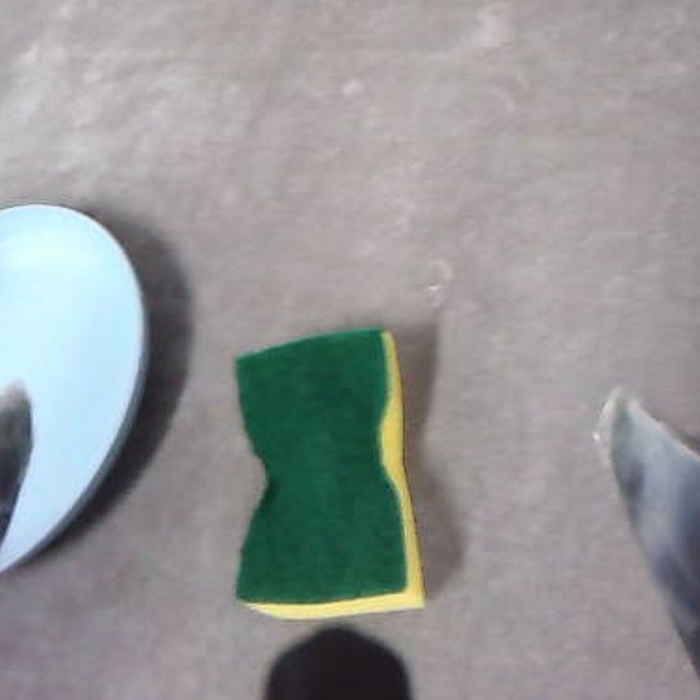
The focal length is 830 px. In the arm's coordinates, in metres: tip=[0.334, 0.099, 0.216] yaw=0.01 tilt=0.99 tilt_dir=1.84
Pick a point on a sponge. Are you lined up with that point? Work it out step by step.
Sponge: at (333, 533)
Where the gripper would land if lowered vertically: (538, 622)
Error right in the picture ≈ -0.064 m
Error up in the picture ≈ 0.028 m
Picture right, in the arm's axes = (cos(yaw), sin(yaw)) = (cos(0.01), sin(0.01)) = (1.000, 0.010)
Picture up, in the arm's axes = (-sin(yaw), cos(yaw)) = (-0.010, 1.000)
Move = error right * picture right + error up * picture up = -0.064 * (1.000, 0.010) + 0.028 * (-0.010, 1.000) = (-0.064, 0.027) m
Goal = tip + move = (0.334, 0.099) + (-0.064, 0.027) = (0.270, 0.126) m
Distance to move = sqrt((-0.064)^2 + 0.027^2) = 0.069 m
Lined up (within 0.02 m)? 0.069 >= 0.02, so no
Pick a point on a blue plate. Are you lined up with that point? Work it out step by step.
Blue plate: at (26, 296)
Where the gripper would land if lowered vertically: (538, 622)
Error right in the picture ≈ -0.251 m
Error up in the picture ≈ 0.177 m
Picture right, in the arm's axes = (cos(yaw), sin(yaw)) = (cos(0.01), sin(0.01)) = (1.000, 0.010)
Picture up, in the arm's axes = (-sin(yaw), cos(yaw)) = (-0.010, 1.000)
Move = error right * picture right + error up * picture up = -0.251 * (1.000, 0.010) + 0.177 * (-0.010, 1.000) = (-0.253, 0.174) m
Goal = tip + move = (0.334, 0.099) + (-0.253, 0.174) = (0.081, 0.273) m
Distance to move = sqrt((-0.253)^2 + 0.174^2) = 0.307 m
Lined up (within 0.02 m)? 0.307 >= 0.02, so no
